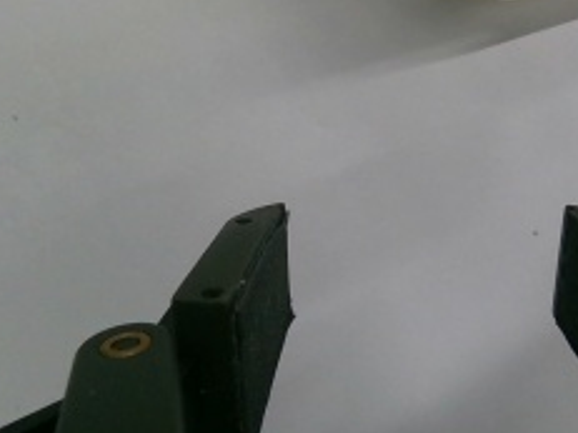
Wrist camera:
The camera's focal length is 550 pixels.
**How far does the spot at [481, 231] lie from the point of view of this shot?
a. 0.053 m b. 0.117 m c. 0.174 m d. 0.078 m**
c

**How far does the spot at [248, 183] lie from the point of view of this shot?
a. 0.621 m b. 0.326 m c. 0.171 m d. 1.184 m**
c

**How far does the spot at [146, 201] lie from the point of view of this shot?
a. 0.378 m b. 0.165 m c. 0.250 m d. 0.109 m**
b

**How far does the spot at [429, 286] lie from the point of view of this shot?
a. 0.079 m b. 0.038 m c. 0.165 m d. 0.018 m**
c

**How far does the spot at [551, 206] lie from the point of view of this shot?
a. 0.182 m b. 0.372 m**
a

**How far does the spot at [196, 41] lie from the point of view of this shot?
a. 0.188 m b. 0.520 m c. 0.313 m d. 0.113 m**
a

